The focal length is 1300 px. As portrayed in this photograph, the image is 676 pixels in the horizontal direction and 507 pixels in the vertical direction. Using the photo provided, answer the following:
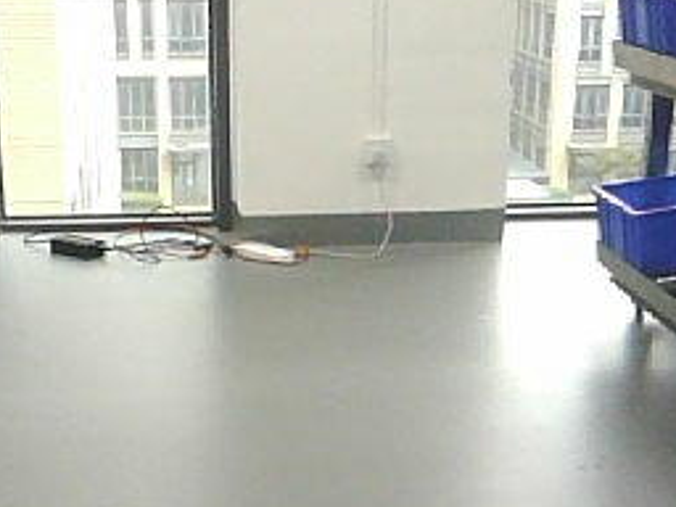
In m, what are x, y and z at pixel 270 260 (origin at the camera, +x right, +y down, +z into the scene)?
(-0.199, 0.019, 3.912)

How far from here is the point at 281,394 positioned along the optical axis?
2.871 metres

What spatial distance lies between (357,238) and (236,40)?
28.43 inches

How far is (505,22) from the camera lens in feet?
13.317

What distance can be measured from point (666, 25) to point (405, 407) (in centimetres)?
102.0

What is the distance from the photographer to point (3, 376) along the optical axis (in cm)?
295.5

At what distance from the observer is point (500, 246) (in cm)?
409.5

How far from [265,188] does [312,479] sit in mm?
1788

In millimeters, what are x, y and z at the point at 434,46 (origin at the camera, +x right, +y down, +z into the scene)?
(292, -629, 4052)

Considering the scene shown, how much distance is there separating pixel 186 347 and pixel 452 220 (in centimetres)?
129.7

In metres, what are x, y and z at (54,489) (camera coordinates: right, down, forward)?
(-0.527, 0.440, 2.383)

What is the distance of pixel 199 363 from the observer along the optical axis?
120.25 inches

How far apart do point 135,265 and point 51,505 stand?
1602 mm

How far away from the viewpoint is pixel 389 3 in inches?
158.11

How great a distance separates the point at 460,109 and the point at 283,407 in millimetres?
1590

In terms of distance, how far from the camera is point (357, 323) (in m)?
3.356

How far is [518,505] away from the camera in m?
2.363

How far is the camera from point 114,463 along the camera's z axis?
2.508 m
